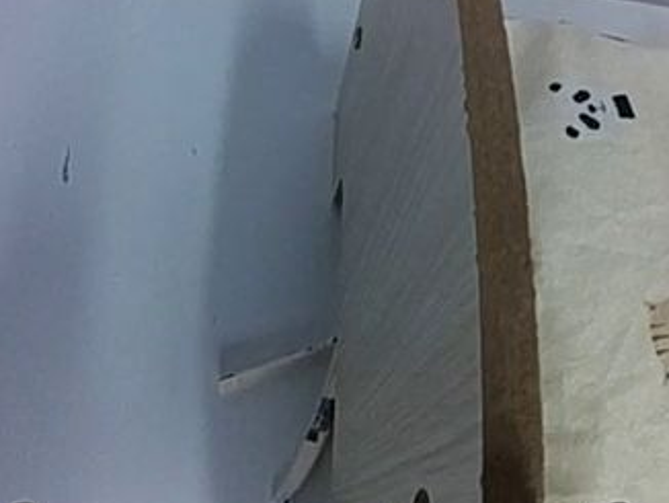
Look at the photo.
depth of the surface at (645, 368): 204 mm
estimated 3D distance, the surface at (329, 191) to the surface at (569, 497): 280 mm
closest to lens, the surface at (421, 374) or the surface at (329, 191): the surface at (421, 374)
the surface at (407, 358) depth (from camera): 196 mm
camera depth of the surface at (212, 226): 418 mm
